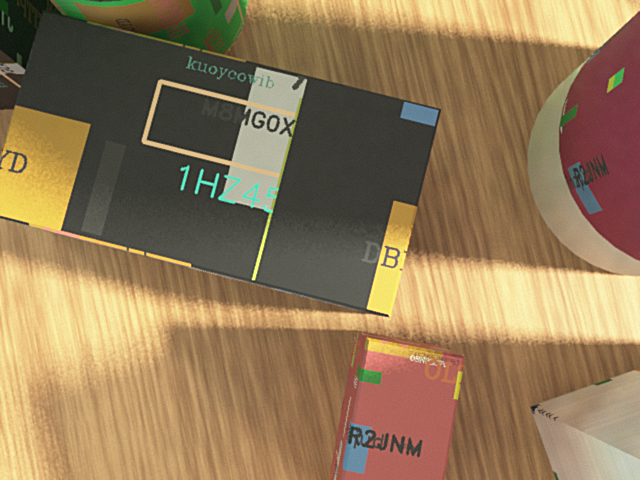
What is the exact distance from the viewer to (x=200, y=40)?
10.66 inches

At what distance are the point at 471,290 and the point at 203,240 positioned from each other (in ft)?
0.390

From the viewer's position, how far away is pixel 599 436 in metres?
0.224

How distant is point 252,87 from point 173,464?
0.149 metres

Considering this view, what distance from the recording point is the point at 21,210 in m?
0.226

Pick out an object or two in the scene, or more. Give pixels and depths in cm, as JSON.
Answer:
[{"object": "box", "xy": [215, 163], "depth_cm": 22.7}]

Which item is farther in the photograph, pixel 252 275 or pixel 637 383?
pixel 637 383

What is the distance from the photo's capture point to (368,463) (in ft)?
0.730

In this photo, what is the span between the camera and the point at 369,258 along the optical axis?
8.85 inches

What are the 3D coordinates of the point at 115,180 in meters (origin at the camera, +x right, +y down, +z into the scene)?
(-0.060, -0.017, 0.227)

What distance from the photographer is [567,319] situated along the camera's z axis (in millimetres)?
297

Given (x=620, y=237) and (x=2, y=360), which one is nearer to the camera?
(x=620, y=237)

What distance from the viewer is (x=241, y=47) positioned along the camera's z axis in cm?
30.6

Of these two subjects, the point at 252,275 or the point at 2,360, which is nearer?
the point at 252,275

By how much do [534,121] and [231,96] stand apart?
0.437 feet

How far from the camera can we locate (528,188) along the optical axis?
0.301 m

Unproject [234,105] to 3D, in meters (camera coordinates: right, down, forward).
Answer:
(-0.025, -0.040, 0.228)

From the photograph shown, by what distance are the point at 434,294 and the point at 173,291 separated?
100 millimetres
